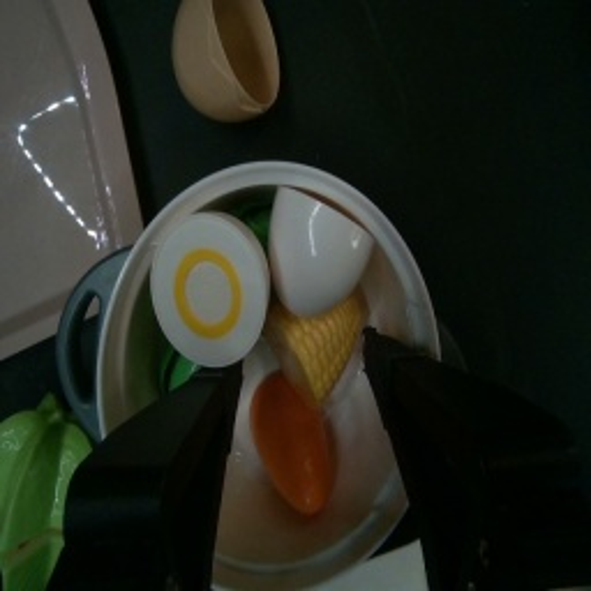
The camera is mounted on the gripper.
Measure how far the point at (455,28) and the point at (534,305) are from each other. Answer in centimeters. 10.9
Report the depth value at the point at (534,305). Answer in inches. 7.3
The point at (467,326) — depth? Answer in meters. 0.183
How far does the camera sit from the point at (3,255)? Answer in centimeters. 15.8
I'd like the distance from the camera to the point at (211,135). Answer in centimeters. 15.9
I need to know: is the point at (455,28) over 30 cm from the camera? No
